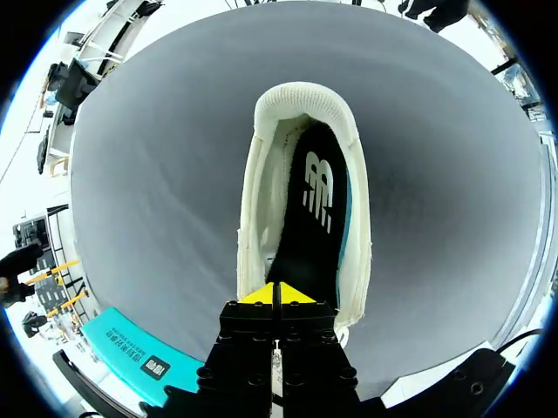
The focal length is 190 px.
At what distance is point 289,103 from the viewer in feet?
0.234

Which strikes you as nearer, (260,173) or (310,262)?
(260,173)

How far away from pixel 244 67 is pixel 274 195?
0.572ft

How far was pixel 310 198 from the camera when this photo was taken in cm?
13.6

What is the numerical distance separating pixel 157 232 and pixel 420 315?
0.413 m

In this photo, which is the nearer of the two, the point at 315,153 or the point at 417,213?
the point at 315,153

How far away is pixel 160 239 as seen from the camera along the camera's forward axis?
231mm

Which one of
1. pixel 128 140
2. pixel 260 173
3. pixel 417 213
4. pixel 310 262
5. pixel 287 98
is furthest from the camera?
pixel 128 140

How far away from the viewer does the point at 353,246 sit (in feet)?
0.333

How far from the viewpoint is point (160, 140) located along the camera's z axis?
8.15 inches

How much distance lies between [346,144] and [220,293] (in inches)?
9.10

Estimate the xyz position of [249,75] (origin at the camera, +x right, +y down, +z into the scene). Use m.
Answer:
(-0.033, -0.165, 0.173)

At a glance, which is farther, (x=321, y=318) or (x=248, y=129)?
(x=248, y=129)

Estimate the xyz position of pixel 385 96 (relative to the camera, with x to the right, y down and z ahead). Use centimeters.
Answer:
(12.2, -13.2, 14.9)

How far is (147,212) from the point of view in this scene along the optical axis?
22.9 centimetres

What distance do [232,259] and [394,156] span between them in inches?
8.60

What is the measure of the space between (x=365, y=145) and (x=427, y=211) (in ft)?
0.349

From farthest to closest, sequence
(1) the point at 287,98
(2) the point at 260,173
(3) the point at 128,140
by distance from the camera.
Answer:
(3) the point at 128,140 → (2) the point at 260,173 → (1) the point at 287,98

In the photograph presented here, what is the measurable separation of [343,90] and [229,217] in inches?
7.57

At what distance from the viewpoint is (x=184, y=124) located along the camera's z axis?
197mm

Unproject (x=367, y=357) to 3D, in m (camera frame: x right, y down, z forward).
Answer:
(0.146, 0.235, 0.204)

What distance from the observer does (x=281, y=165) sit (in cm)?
13.2

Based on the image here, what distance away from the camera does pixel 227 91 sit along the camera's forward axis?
18.1cm
